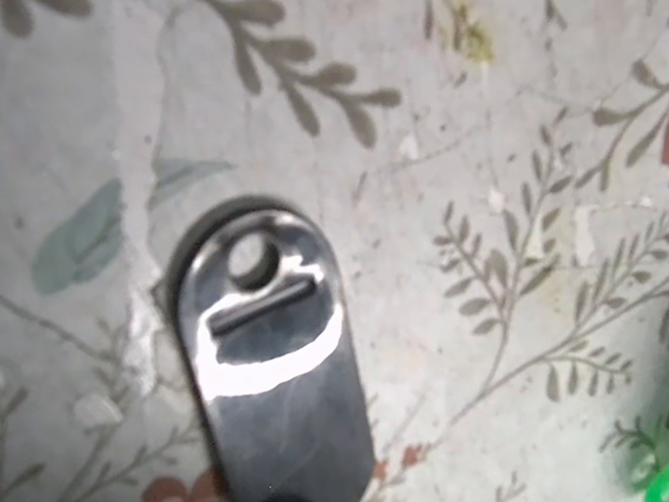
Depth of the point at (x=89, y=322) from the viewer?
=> 7.3 cm.
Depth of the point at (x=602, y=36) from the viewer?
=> 10.3 cm.
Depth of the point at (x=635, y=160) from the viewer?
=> 11.5 cm.
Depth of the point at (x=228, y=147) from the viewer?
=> 7.6 cm.
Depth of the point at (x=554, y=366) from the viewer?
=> 11.8 cm.
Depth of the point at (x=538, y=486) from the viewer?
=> 12.5 cm.
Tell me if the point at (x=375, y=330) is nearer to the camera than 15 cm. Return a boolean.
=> True
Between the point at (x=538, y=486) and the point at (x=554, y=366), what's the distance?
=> 2.4 cm.
